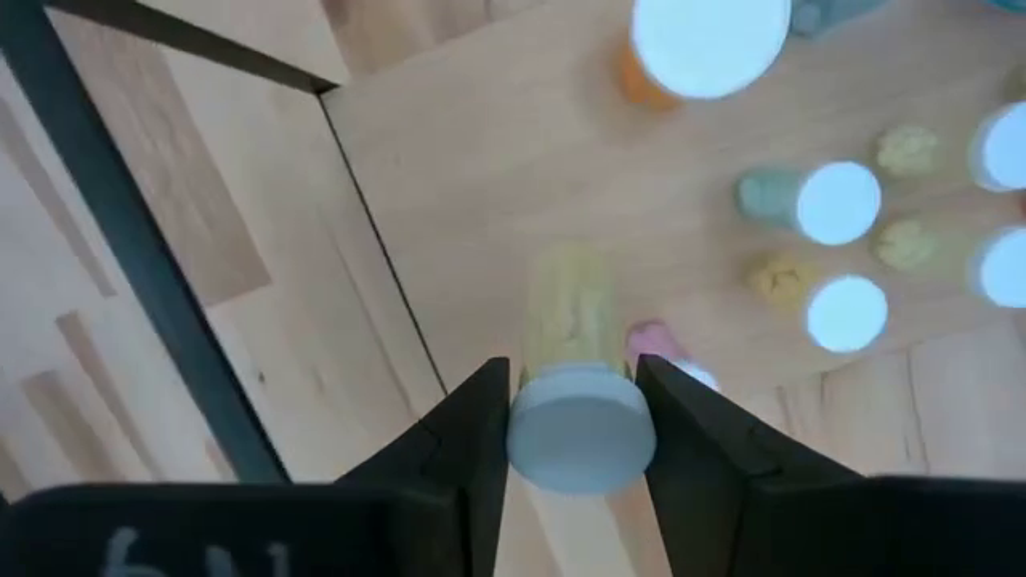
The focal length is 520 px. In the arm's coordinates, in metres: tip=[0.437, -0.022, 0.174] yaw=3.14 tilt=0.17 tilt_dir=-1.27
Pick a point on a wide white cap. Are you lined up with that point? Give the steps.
Wide white cap: at (582, 431)
Where the gripper would land: (568, 380)
Error right in the image: about 0.001 m
Error up in the image: about 0.000 m
Image right, in the arm's axes = (cos(yaw), sin(yaw)) = (cos(3.14), sin(3.14)) = (-1.000, 0.002)
Image up, in the arm's axes = (-sin(yaw), cos(yaw)) = (-0.002, -1.000)
Move = error right * image right + error up * image up = 0.001 * (-1.000, 0.002) + 0.000 * (-0.002, -1.000) = (-0.001, 0.000) m
New position = tip + move = (0.437, -0.022) + (-0.001, 0.000) = (0.436, -0.022) m
Distance to move = sqrt((-0.001)^2 + 0.000^2) = 0.001 m
Lined up (within 0.02 m)? 0.001 < 0.02, so yes
